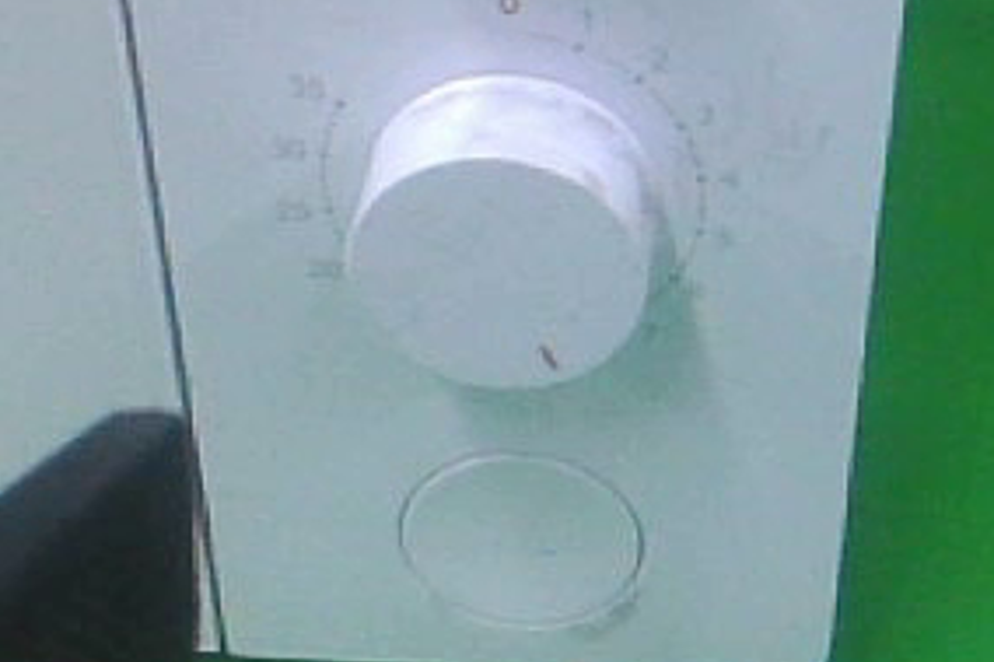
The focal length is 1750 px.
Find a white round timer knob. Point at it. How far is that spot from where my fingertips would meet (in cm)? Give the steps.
Where the fingertips would meet: at (728, 544), depth: about 12.0 cm
White round timer knob: at (509, 225), depth: about 20.4 cm
Ahead = object depth - fingertip depth = 20.4 - 12.0 = 8.4 cm
Right of the fingertips: about -2.5 cm
Down from the fingertips: about -1.5 cm
Total distance = sqrt(ahead^2 + right^2 + down^2) = sqrt(8.4^2 + (-2.5)^2 + (-1.5)^2) = 8.9 cm
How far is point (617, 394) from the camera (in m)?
0.24
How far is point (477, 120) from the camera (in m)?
0.20
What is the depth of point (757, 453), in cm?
24.4
